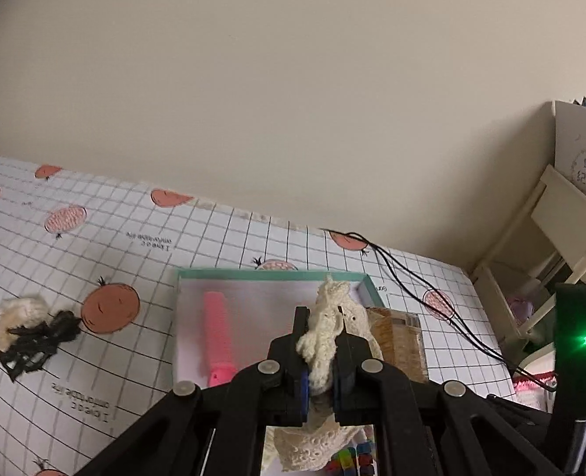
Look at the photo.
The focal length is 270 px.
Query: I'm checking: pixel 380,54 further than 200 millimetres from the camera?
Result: yes
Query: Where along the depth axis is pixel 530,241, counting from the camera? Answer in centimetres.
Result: The camera is 46.7 centimetres from pixel 530,241.
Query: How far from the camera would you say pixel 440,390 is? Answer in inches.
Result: Pixel 440,390 sits about 2.4 inches away.
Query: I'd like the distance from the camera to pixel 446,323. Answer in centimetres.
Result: I'd say 34.6 centimetres.
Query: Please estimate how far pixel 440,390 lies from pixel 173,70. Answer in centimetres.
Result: Roughly 46.8 centimetres.
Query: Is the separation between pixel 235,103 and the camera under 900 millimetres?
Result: yes
